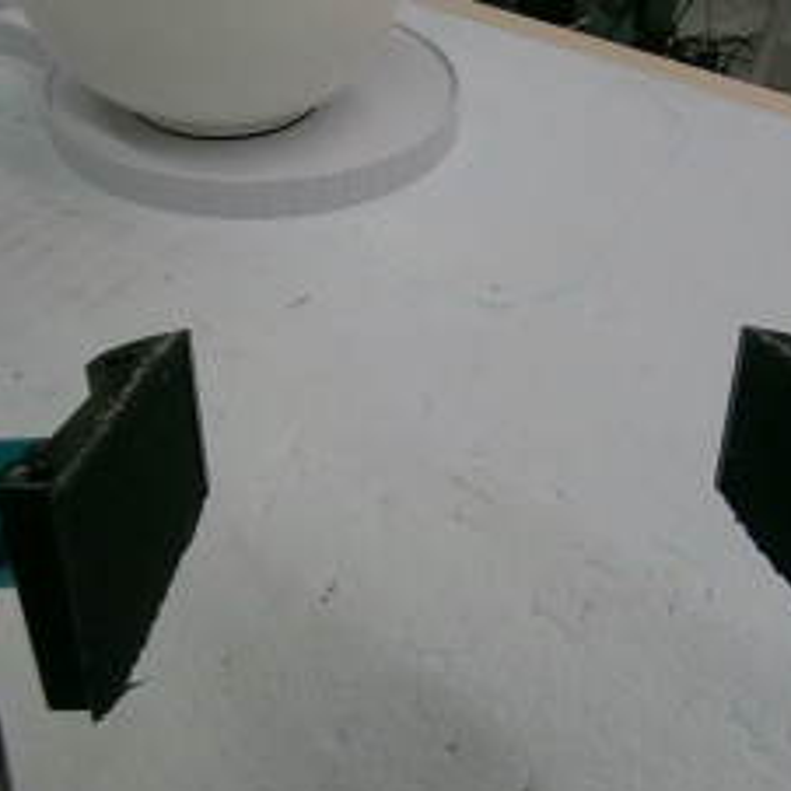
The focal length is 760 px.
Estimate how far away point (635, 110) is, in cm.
33.3
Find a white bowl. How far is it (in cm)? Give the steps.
Location: (218, 64)
Edge pixels: (64, 68), (362, 68)
Apparent size = 362 − 64 = 298 px
Real size ≈ 10.0 cm
Distance = focal length × real size / apparent size = 760 × 10.0 / 298 = 25.5 cm
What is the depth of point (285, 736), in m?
0.149
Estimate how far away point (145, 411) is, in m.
0.095
